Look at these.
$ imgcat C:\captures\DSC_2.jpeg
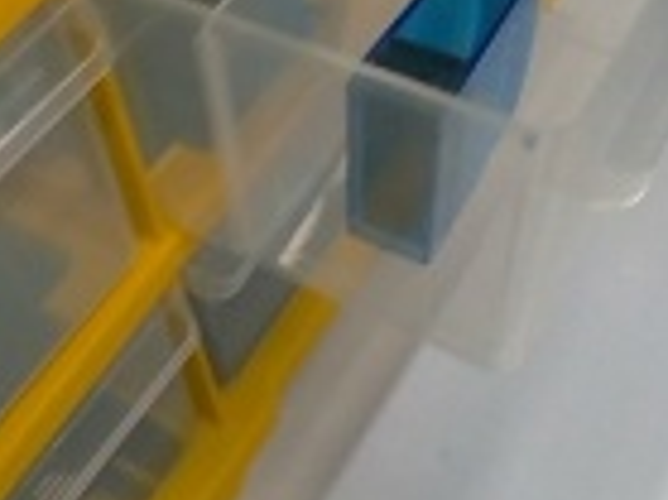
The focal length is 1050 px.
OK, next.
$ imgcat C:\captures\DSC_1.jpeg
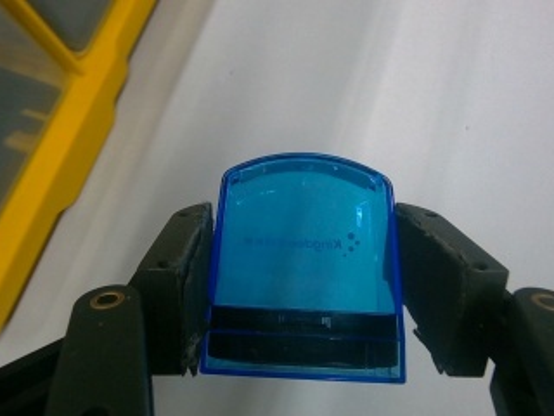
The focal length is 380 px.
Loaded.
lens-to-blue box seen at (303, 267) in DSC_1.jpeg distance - 8.6 centimeters.
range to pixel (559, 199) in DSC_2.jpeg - 17.2 centimeters.
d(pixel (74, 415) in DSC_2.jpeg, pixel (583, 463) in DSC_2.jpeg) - 17.7 centimeters.
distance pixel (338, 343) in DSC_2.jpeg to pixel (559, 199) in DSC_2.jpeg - 21.1 centimeters.
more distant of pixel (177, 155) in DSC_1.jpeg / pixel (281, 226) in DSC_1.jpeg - Pixel (177, 155) in DSC_1.jpeg.
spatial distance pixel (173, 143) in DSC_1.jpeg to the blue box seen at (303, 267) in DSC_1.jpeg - 13.7 centimeters.
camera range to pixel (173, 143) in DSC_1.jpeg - 19.9 centimeters.
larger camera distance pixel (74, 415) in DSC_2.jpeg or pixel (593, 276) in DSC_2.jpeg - Pixel (593, 276) in DSC_2.jpeg.
